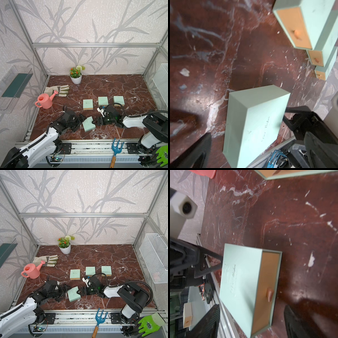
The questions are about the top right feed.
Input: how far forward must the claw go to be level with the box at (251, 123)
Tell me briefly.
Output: Looking down the gripper's axis, the fingertips are behind the box at (251, 123) by 1.1 cm.
